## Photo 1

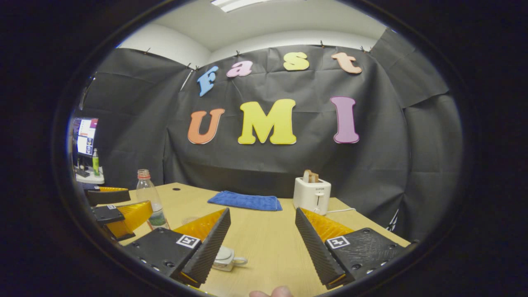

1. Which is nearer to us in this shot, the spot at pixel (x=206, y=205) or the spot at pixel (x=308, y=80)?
Of the spot at pixel (x=206, y=205) and the spot at pixel (x=308, y=80), the shallower in depth is the spot at pixel (x=206, y=205).
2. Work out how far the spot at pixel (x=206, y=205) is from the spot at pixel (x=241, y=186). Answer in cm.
The distance from the spot at pixel (x=206, y=205) to the spot at pixel (x=241, y=186) is 27.2 cm.
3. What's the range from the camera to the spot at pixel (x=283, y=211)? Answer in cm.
From the lens, the spot at pixel (x=283, y=211) is about 53.5 cm away.
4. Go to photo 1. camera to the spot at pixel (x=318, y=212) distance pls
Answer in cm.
The distance from the camera to the spot at pixel (x=318, y=212) is 43.8 cm.
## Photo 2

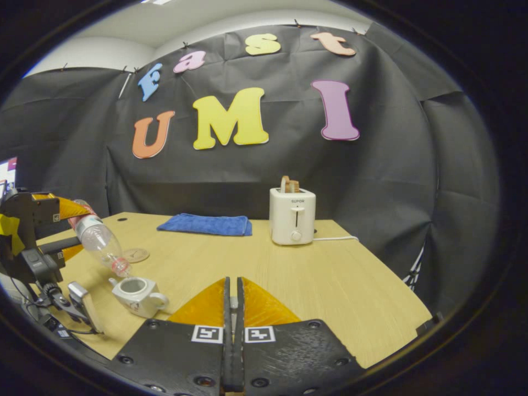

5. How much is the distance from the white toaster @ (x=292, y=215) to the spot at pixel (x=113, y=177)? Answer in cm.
The white toaster @ (x=292, y=215) and the spot at pixel (x=113, y=177) sit about 116.0 cm from each other.
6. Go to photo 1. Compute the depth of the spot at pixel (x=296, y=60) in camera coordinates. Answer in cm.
The distance from the camera to the spot at pixel (x=296, y=60) is 76.9 cm.
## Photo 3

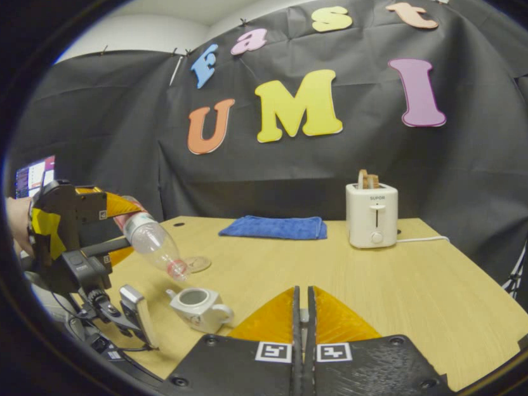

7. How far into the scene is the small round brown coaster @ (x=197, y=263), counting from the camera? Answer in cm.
The range from the camera to the small round brown coaster @ (x=197, y=263) is 46.3 cm.
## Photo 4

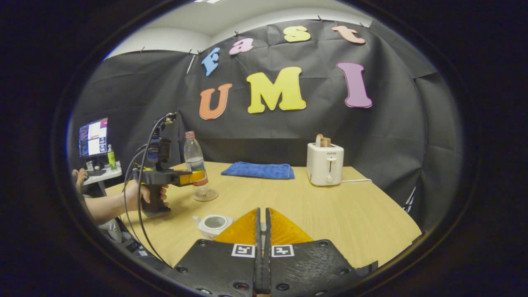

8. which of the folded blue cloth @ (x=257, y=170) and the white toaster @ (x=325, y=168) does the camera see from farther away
Of the two, the folded blue cloth @ (x=257, y=170) and the white toaster @ (x=325, y=168), the farther is the folded blue cloth.
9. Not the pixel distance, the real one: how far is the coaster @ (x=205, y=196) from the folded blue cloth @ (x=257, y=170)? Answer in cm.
The real-world distance between the coaster @ (x=205, y=196) and the folded blue cloth @ (x=257, y=170) is approximately 31.8 cm.
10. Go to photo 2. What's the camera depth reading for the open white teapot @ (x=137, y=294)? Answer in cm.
Seen from the camera, the open white teapot @ (x=137, y=294) lies at a depth of 15.1 cm.
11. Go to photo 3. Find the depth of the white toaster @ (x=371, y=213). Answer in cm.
The z-distance from the camera to the white toaster @ (x=371, y=213) is 41.9 cm.
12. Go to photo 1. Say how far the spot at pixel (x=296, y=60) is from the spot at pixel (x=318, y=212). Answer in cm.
A straight line from the spot at pixel (x=296, y=60) to the spot at pixel (x=318, y=212) would be 112.5 cm long.
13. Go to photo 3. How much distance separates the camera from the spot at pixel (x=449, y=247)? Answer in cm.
In camera coordinates, the spot at pixel (x=449, y=247) has a depth of 32.5 cm.
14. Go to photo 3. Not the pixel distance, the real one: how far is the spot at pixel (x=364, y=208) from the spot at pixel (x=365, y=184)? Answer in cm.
Measured in 3D, the distance from the spot at pixel (x=364, y=208) to the spot at pixel (x=365, y=184) is 11.4 cm.
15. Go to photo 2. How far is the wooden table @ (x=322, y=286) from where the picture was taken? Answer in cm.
Measured from the camera, the wooden table @ (x=322, y=286) is 28.6 cm away.
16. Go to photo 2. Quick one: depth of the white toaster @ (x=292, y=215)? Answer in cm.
Along the camera's viewing axis, the white toaster @ (x=292, y=215) is 47.4 cm out.
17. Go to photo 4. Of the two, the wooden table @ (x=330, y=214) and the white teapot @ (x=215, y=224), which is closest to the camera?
Of the white teapot @ (x=215, y=224) and the wooden table @ (x=330, y=214), the one nearer the lens is the white teapot.
